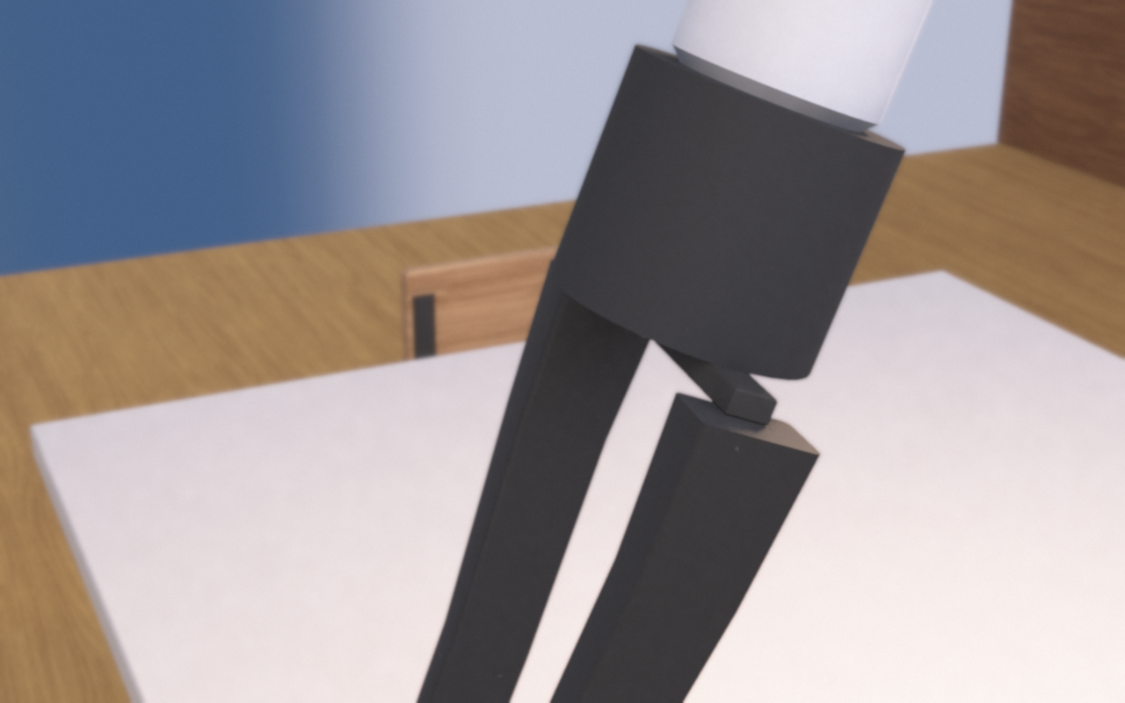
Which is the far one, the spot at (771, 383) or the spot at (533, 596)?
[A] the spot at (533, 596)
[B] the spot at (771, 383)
B
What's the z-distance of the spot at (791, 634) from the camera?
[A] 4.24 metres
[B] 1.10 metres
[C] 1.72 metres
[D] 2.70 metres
B
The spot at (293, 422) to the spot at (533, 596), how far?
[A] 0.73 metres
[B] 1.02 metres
B
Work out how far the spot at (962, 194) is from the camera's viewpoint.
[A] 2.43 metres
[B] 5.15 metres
B
